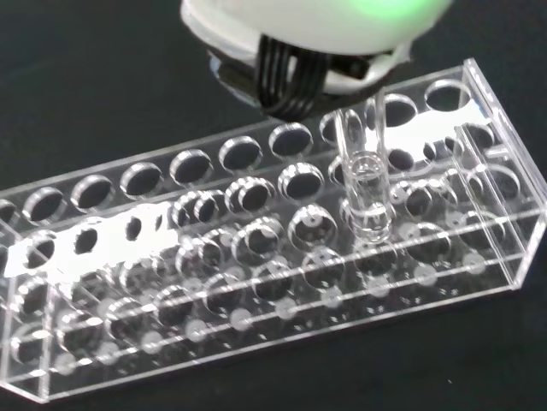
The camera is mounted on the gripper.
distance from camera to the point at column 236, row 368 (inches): 10
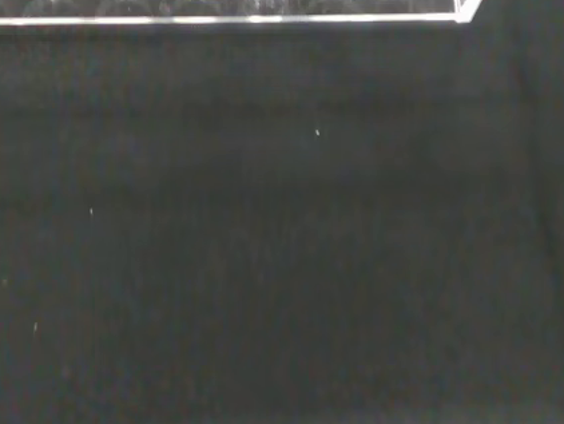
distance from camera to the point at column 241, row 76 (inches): 10
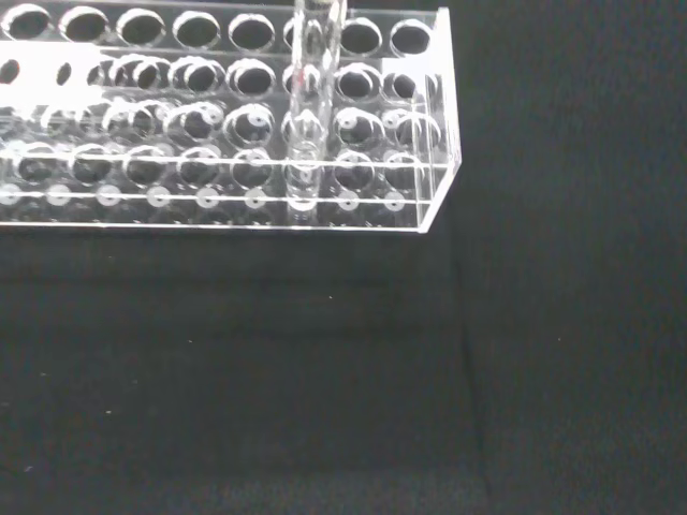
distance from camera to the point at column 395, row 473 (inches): 12
